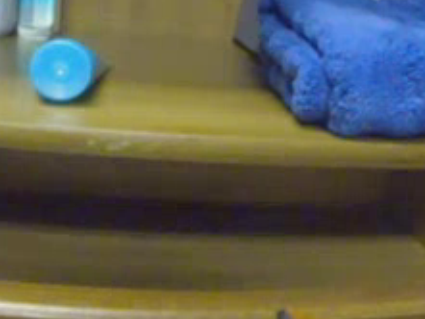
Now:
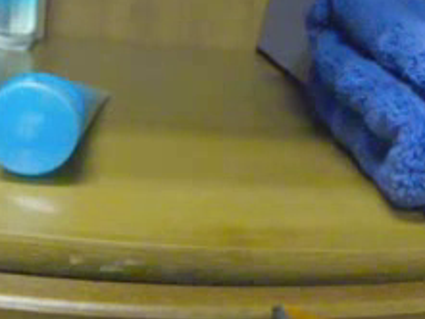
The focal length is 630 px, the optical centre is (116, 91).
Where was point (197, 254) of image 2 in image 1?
[162, 139]
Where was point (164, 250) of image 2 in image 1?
[143, 136]
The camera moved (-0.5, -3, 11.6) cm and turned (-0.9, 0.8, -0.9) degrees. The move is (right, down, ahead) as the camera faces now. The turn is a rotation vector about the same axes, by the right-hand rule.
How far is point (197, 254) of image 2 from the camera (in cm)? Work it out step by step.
Same point in image 1: (162, 139)
Lens distortion: too large to triangulate
Estimated depth ≈ 16.4 cm
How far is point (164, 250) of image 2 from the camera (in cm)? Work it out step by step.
Same point in image 1: (143, 136)
Lens distortion: too large to triangulate
Estimated depth ≈ 16.4 cm
